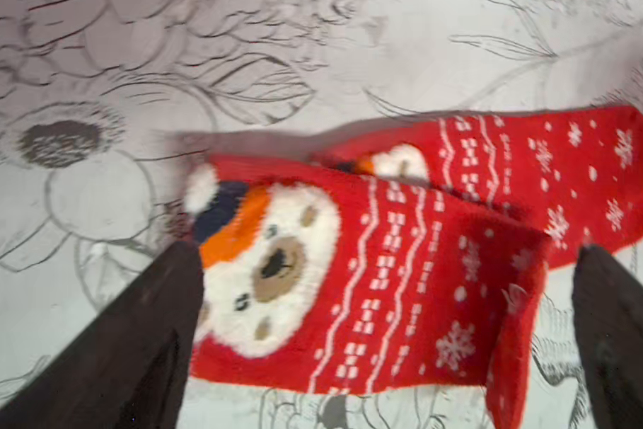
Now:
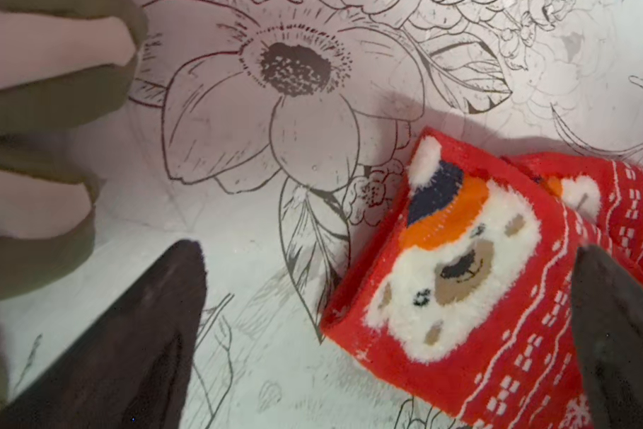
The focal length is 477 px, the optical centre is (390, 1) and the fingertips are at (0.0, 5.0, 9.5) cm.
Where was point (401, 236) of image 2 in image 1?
[201, 257]
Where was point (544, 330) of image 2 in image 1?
[377, 293]
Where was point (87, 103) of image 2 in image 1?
out of view
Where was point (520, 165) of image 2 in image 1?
[324, 156]
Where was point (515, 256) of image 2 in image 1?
[322, 241]
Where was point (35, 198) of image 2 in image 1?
out of view
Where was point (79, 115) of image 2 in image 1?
out of view
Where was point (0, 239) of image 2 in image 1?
out of view
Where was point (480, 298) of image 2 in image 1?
[305, 285]
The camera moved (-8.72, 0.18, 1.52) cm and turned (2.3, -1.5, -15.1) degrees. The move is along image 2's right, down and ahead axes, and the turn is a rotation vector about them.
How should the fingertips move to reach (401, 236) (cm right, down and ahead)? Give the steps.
Same point in image 1: (201, 257)
Lens distortion: small
Without the rotation = (201, 257) rotated by (-2.3, 1.5, 15.1) degrees = (149, 221)
Shift in x = 149 - 401 = -252 px
Pixels from centre = 149 - 390 = -241 px
Depth = (focal length × move right - pixels from centre × move ahead) / shift = (477 × (-8.72) - (-241) × 1.52) / (-252) = (-4159.44 - (-366.32)) / (-252) = -3793.12 / (-252) = 15.1 cm
Right of the camera ≈ 0.4 cm
Down from the camera ≈ 7.0 cm
Offset = (right, down, depth) - fingertips = (0.4, 7.0, 15.1) - (0.0, 5.0, 9.5) = (0.4, 2.0, 5.6) cm
Between the fingers? no
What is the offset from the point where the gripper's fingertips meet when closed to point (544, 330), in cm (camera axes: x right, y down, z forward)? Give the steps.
Same point in image 1: (377, 293)
Lens distortion: small
Without the rotation = (377, 293) rotated by (-2.3, 1.5, 15.1) degrees = (309, 307)
Shift in x = 309 - 544 = -235 px
Pixels from centre = 309 - 390 = -81 px
Depth = (focal length × move right - pixels from centre × move ahead) / shift = (477 × (-8.72) - (-81) × 1.52) / (-235) = (-4159.44 - (-123.12)) / (-235) = -4036.32 / (-235) = 17.2 cm
Right of the camera ≈ 5.6 cm
Down from the camera ≈ 11.2 cm
Offset = (right, down, depth) - fingertips = (5.6, 11.2, 17.2) - (0.0, 5.0, 9.5) = (5.6, 6.2, 7.7) cm
Between the fingers? no
